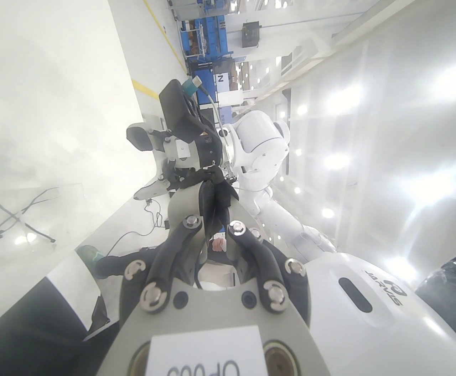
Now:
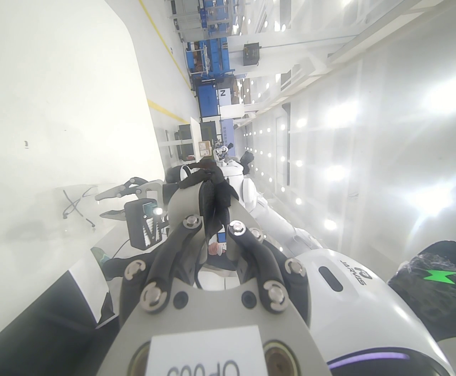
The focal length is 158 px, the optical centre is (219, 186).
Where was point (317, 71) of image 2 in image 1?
[320, 53]
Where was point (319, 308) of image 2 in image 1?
[344, 333]
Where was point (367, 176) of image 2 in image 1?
[367, 165]
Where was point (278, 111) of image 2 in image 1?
[278, 98]
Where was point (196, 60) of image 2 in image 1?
[192, 42]
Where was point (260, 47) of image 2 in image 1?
[260, 26]
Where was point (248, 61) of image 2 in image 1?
[248, 42]
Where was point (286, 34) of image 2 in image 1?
[288, 11]
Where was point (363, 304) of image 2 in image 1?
[400, 329]
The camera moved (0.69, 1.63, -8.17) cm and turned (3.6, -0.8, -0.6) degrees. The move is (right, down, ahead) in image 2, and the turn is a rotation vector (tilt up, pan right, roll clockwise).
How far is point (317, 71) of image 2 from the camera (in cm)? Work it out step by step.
Same point in image 1: (320, 53)
Lens distortion: small
With the camera's turn undone = (320, 53) rotated by (-3.6, 0.8, 0.6) degrees = (319, 69)
Parallax in x = 319 - 317 = 2 px, too small to triangulate
Depth ~ 445.1 cm
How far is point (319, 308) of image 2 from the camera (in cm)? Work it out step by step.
Same point in image 1: (344, 333)
Lens distortion: small
With the camera's turn undone = (344, 333) rotated by (-3.6, 0.8, 0.6) degrees = (354, 356)
Parallax in y = 356 - 308 = 48 px
Pixels from centre = 356 - 186 = 170 px
Depth = (focal length * move down - pixels from centre * move ahead) / parallax = (158 * 1.63 - 170 * (-8.17)) / 48 = (257.54 - (-1388.9)) / 48 = 1646.44 / 48 = 34.3 cm
